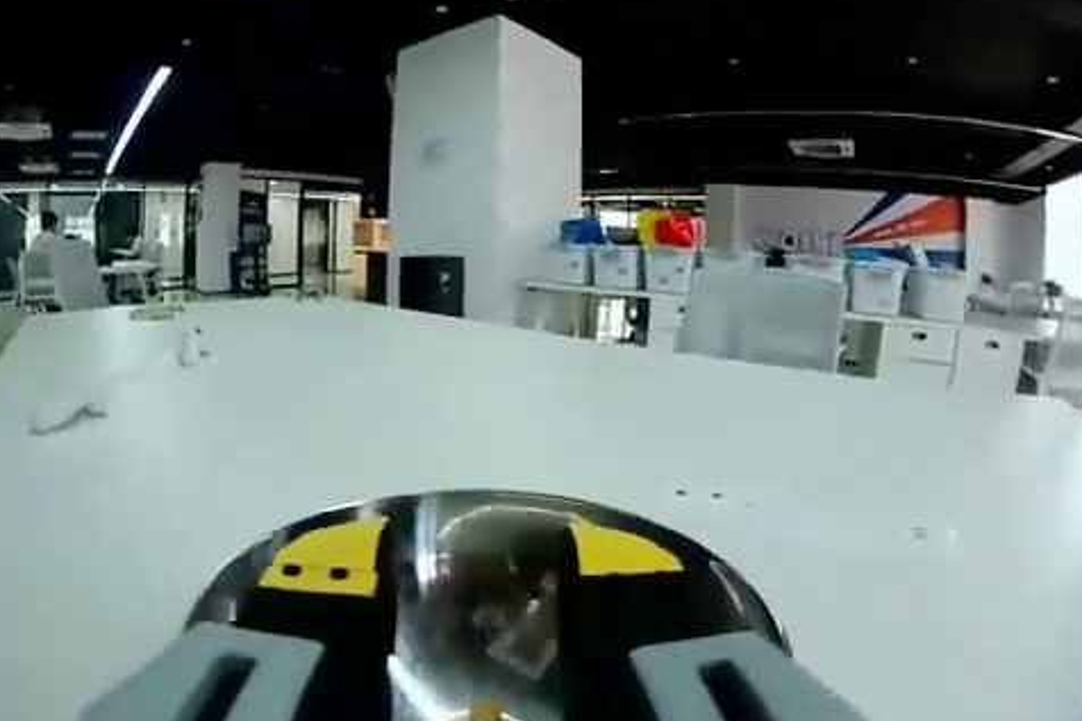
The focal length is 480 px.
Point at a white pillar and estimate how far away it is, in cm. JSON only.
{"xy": [485, 169], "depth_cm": 293.1}
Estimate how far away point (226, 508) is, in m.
0.323
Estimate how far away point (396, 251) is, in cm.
348.3
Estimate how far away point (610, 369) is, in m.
0.829
